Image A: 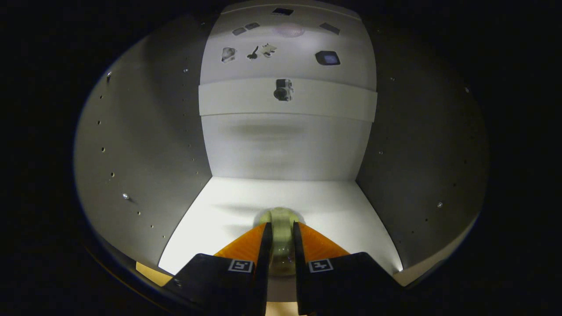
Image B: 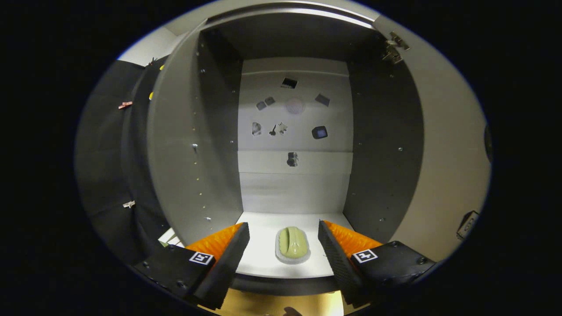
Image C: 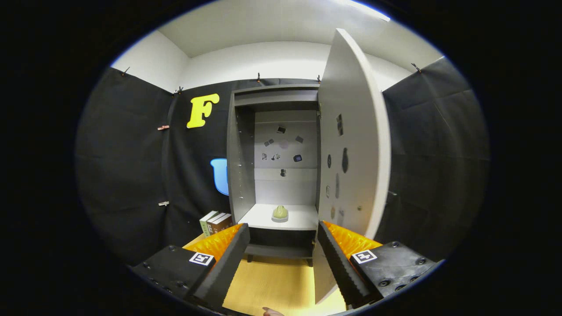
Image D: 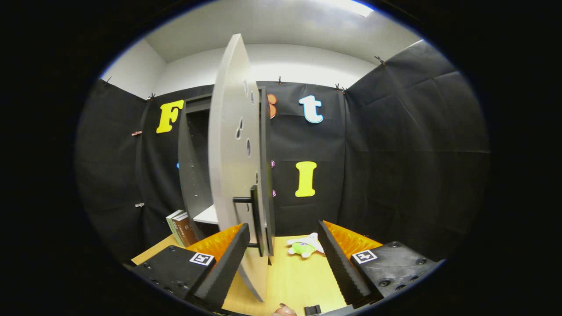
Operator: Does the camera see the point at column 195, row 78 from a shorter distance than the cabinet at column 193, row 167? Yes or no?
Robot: No
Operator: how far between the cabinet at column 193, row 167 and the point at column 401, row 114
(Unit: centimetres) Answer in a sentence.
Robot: Going straight from the cabinet at column 193, row 167 to the point at column 401, row 114 covers 115 centimetres.
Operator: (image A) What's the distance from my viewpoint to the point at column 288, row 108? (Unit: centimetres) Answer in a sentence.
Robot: Looking through the camera, the point at column 288, row 108 is about 23 centimetres away.
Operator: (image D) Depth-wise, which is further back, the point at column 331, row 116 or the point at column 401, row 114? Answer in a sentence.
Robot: Of the point at column 331, row 116 and the point at column 401, row 114, the camera is farther from the point at column 331, row 116.
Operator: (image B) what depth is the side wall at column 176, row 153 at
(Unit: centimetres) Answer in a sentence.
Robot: The side wall at column 176, row 153 lies at roughly 16 centimetres from the camera.
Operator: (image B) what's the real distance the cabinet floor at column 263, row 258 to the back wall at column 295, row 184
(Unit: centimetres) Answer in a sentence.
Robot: The back wall at column 295, row 184 lies at a distance from the cabinet floor at column 263, row 258 of about 25 centimetres.
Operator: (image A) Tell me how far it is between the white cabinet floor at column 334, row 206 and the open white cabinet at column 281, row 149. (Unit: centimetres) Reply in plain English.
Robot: Straight-line distance, the white cabinet floor at column 334, row 206 to the open white cabinet at column 281, row 149: 15 centimetres.
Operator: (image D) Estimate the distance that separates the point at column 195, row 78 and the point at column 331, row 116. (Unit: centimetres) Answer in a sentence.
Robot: The straight-line distance between the point at column 195, row 78 and the point at column 331, row 116 is 131 centimetres.
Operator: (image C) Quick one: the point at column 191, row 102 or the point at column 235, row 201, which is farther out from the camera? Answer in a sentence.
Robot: Given the point at column 235, row 201 and the point at column 191, row 102, the farther one from the lens is the point at column 191, row 102.
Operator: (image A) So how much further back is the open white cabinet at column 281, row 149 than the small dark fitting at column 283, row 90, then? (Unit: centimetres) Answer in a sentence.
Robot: The camera's distance to the open white cabinet at column 281, row 149 is greater than its distance to the small dark fitting at column 283, row 90 by 6 centimetres.
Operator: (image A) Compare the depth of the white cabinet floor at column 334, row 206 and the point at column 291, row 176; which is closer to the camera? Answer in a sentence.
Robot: Between the white cabinet floor at column 334, row 206 and the point at column 291, row 176, the one that comes first in depth is the white cabinet floor at column 334, row 206.
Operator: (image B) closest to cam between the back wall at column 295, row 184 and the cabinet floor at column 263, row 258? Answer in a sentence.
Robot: The back wall at column 295, row 184 and the cabinet floor at column 263, row 258 differ in depth, and the closer of them is the cabinet floor.
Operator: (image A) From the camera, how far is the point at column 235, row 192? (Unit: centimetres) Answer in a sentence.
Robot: Relative to the camera, the point at column 235, row 192 sits at a depth of 26 centimetres.
